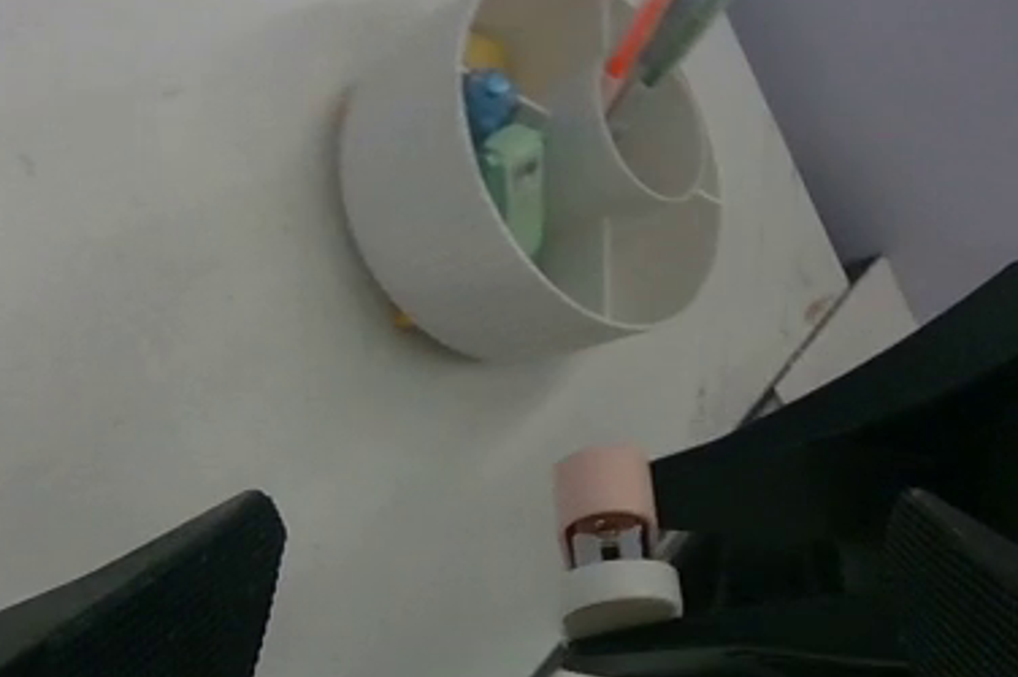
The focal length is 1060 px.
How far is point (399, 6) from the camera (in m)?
0.470
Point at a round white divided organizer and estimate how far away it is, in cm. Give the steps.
Pixel: (632, 199)
Edge pixels: (371, 270), (685, 88)
Apparent span = √((685 - 371)² + (270 - 88)²) = 363 px
Real span ≈ 14.2 cm
Depth = focal length × real span / apparent span = 1060 × 14.2 / 363 = 41.5 cm
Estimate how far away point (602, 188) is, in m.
0.385
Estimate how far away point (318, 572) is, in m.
0.387
